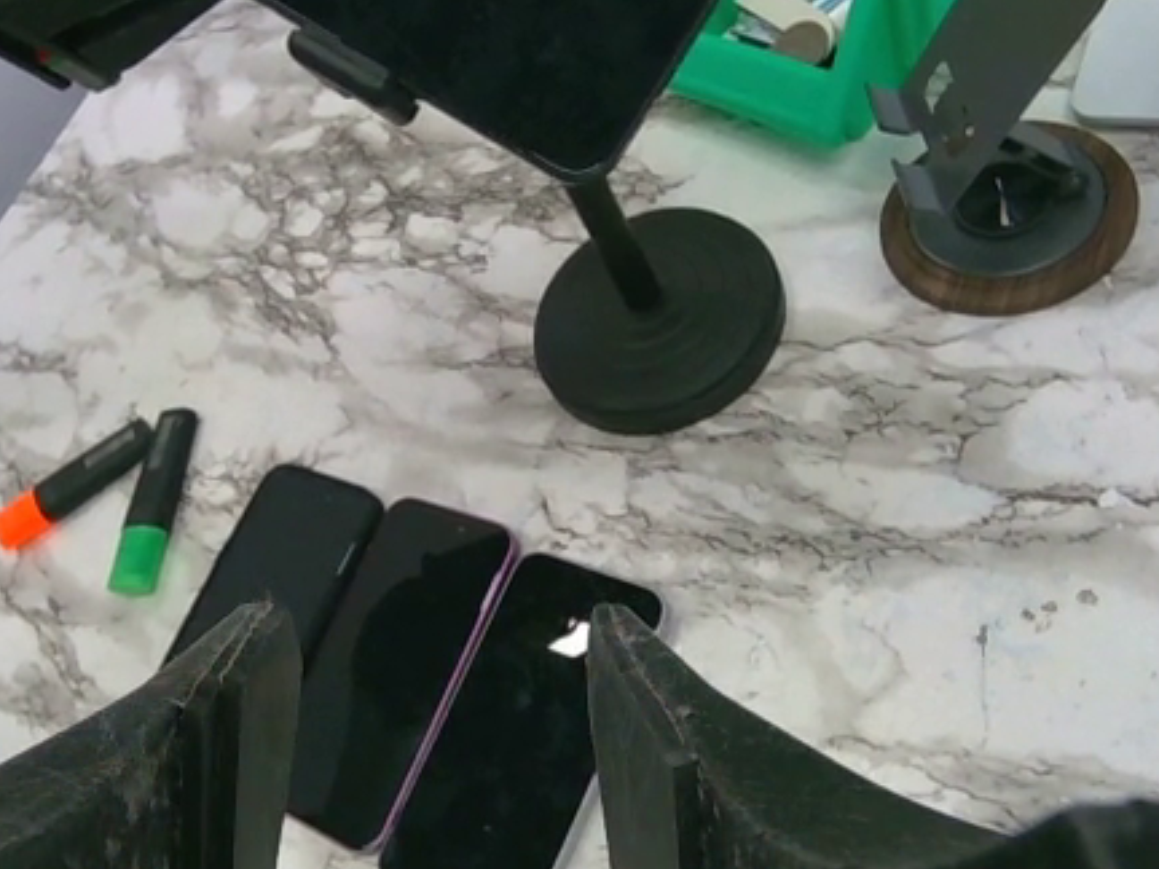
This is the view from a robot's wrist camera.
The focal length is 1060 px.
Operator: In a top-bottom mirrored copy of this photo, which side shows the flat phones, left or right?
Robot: left
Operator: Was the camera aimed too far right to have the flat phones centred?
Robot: yes
